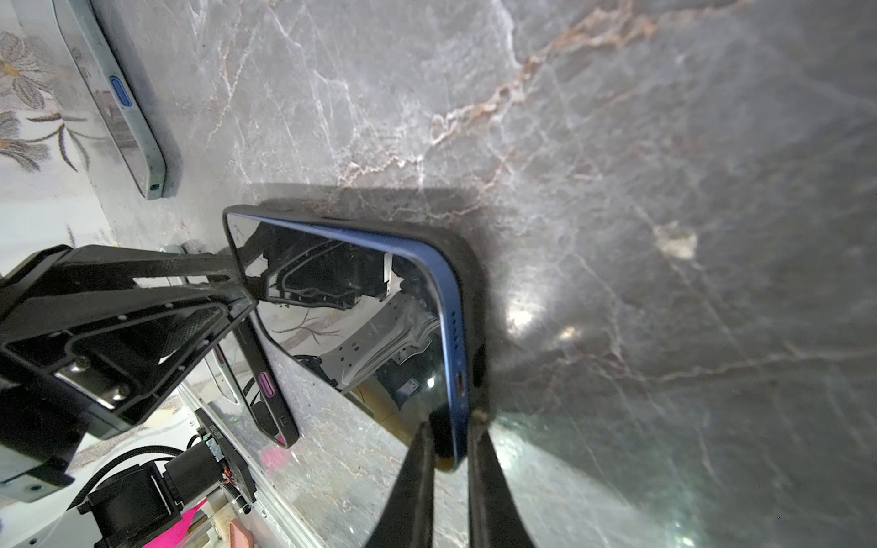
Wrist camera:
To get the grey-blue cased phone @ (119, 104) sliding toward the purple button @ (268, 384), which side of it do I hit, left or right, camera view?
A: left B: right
A
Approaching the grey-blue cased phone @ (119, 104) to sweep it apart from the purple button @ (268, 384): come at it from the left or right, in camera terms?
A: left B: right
B
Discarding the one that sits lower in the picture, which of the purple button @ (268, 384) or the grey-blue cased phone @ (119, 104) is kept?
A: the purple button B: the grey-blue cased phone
B
